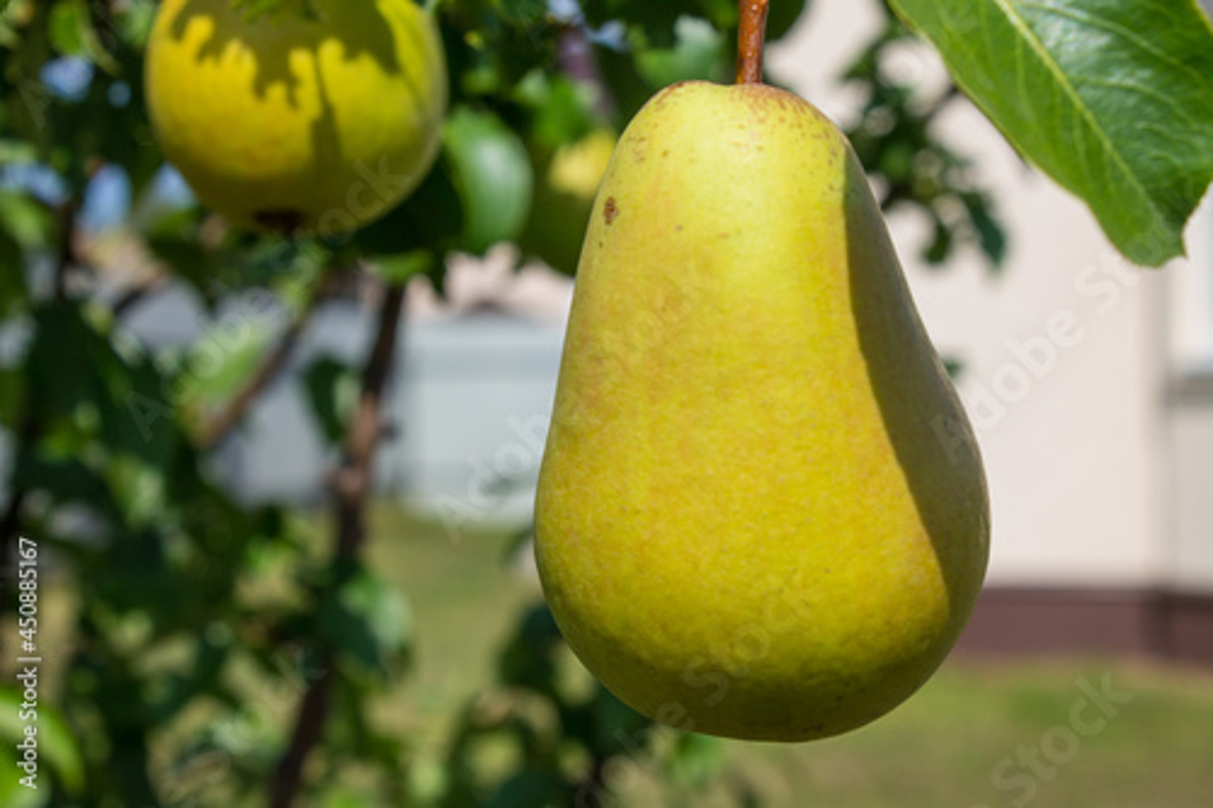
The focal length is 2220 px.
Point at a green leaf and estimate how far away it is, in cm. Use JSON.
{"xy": [488, 178], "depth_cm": 57.7}
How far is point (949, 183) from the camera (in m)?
0.74
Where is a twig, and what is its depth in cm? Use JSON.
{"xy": [263, 372], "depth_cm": 78.7}
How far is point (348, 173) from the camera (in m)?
0.49
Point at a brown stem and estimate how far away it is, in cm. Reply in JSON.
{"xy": [348, 539], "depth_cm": 70.6}
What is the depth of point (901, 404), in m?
0.42
